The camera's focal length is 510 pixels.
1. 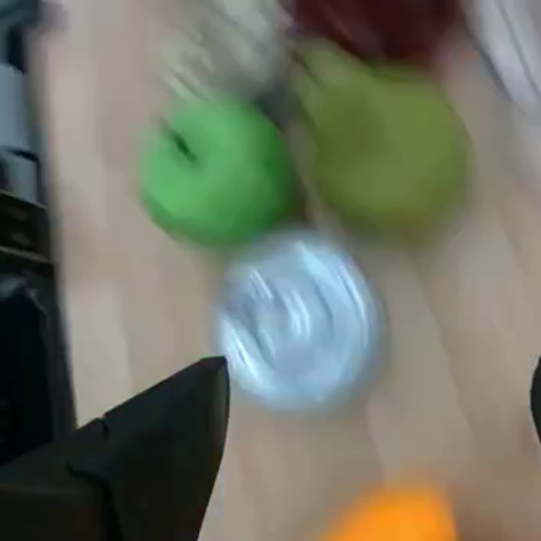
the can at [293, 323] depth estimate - 25.1 cm
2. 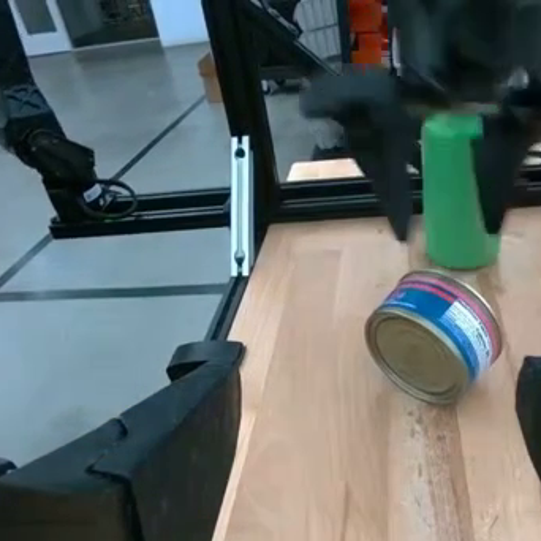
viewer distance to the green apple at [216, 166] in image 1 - 24.5 cm
